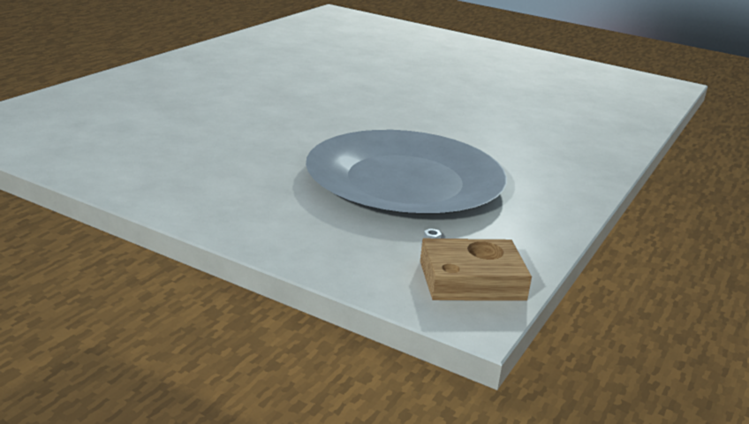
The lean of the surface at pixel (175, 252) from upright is 0°.
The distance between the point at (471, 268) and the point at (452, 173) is 0.27 metres.
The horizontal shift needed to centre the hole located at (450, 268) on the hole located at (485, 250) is 0.05 metres.
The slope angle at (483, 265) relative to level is 0°.
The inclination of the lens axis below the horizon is 27°.
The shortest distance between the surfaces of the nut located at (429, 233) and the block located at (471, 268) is 0.04 metres.
